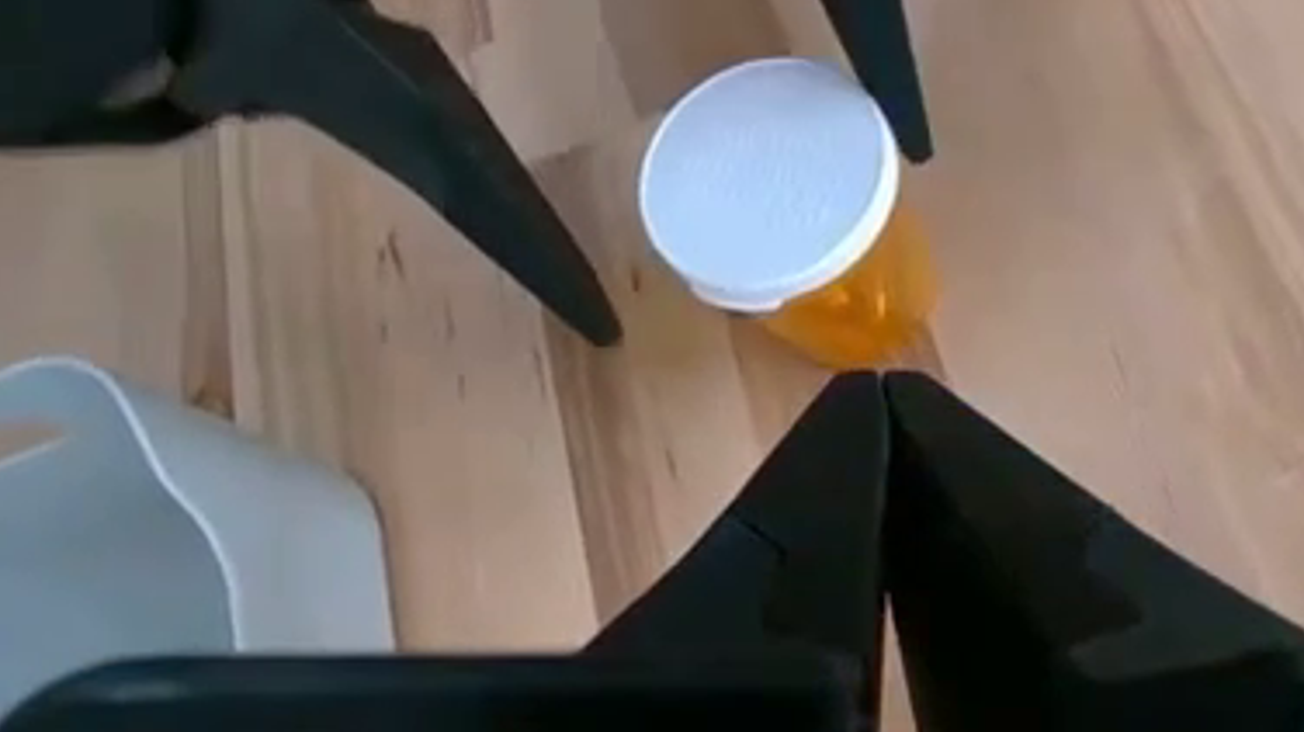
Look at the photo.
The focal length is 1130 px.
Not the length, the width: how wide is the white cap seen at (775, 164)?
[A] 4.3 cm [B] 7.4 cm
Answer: A
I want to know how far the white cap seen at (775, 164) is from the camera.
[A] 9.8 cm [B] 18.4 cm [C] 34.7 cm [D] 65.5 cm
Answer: B
